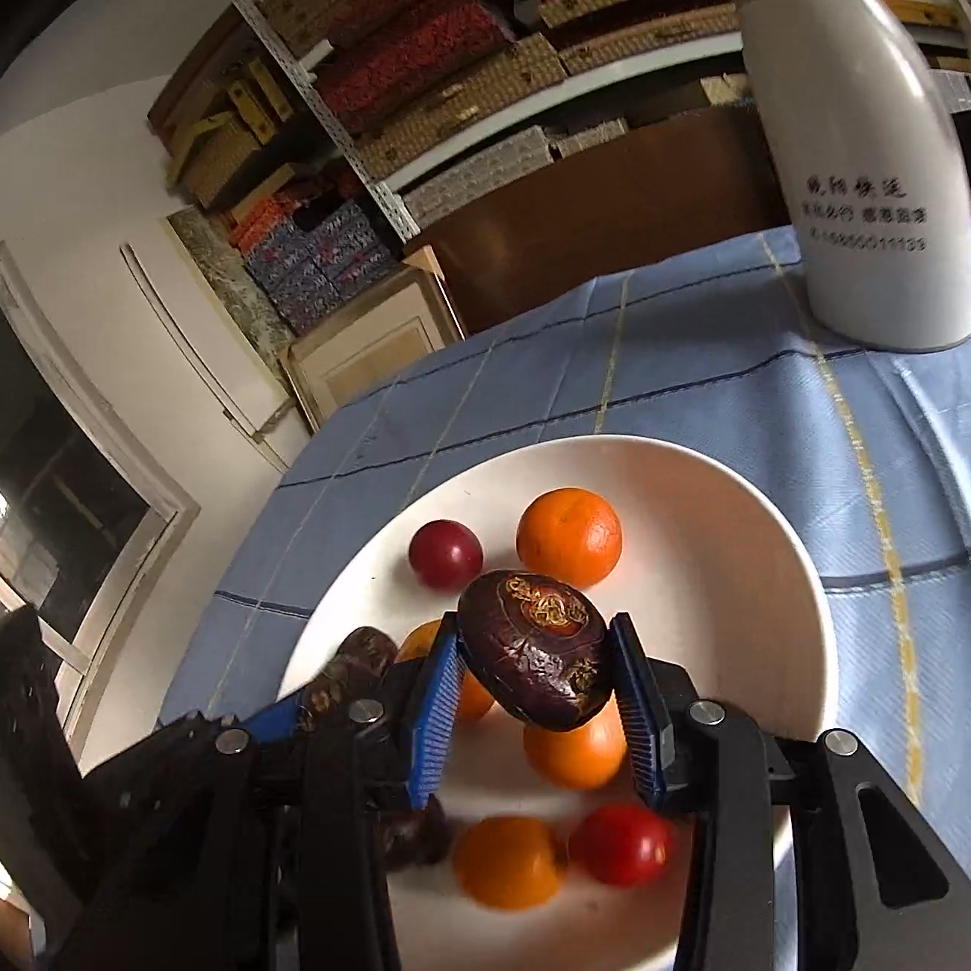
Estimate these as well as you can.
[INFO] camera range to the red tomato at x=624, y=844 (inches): 4.0
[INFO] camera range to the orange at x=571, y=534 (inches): 7.4
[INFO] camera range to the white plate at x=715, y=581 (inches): 6.9
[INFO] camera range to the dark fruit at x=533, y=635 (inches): 4.2
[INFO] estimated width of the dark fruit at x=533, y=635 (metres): 0.046
